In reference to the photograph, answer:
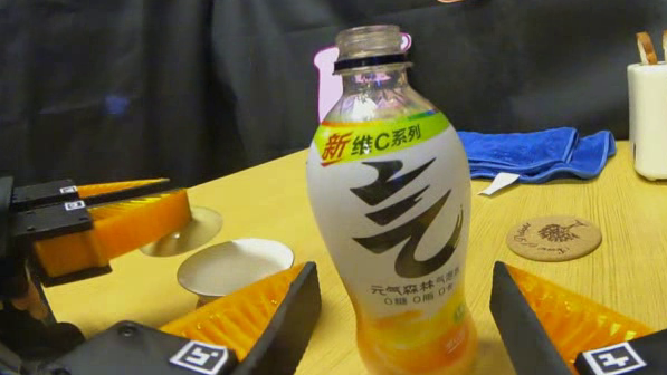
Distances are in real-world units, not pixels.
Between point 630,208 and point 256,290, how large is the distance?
39.6 cm

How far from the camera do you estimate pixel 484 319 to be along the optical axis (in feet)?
0.77

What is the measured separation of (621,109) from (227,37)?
42.08 inches

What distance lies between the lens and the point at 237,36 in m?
0.97

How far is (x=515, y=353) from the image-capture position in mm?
104

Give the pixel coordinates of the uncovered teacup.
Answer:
(235,268)

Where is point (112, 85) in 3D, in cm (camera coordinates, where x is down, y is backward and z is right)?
(-30.4, -93.8, -72.0)

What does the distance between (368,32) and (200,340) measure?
0.13m

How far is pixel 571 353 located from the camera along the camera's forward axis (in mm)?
77

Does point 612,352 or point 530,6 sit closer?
point 612,352

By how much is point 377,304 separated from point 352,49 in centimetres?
11.2

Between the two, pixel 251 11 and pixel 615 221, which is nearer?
pixel 615 221

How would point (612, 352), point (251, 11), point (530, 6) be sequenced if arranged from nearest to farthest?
point (612, 352) → point (530, 6) → point (251, 11)

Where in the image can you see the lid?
(179, 230)

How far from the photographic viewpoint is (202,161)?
102.0 cm

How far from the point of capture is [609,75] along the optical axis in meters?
0.48

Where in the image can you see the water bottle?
(398, 230)

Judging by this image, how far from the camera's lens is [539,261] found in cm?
28.3

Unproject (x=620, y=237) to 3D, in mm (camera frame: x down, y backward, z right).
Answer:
(73, -265, 268)

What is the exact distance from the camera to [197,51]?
94.2cm
